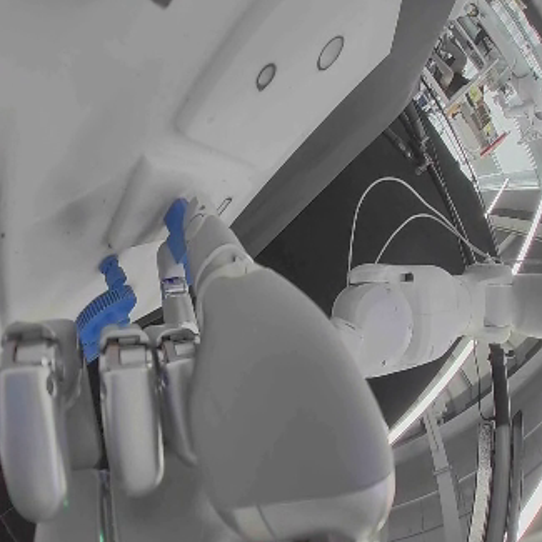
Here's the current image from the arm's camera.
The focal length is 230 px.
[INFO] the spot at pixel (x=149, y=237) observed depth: 135mm.
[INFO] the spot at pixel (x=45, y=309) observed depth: 94mm.
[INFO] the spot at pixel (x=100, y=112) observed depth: 55mm.
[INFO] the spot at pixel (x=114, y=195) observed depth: 91mm.
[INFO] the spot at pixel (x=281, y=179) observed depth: 284mm.
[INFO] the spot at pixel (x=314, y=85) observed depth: 140mm.
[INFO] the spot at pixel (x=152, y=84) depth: 65mm.
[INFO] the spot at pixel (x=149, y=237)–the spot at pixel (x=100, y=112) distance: 87mm.
